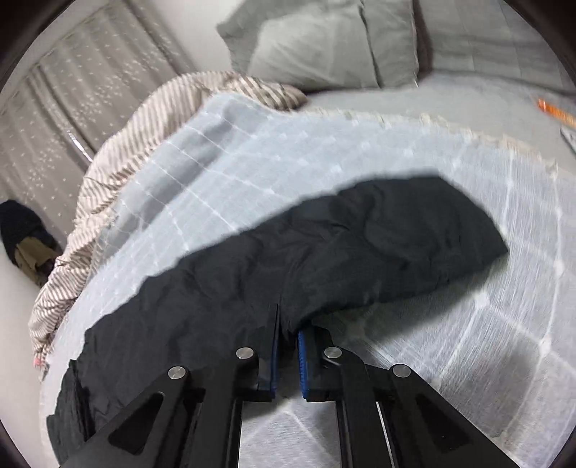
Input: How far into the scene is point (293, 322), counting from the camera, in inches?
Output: 4.1 in
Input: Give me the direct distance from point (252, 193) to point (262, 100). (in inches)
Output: 14.8 in
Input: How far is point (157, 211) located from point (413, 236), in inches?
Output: 23.0 in
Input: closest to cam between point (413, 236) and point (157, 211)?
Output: point (413, 236)
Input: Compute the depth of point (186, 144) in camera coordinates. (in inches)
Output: 19.9 in
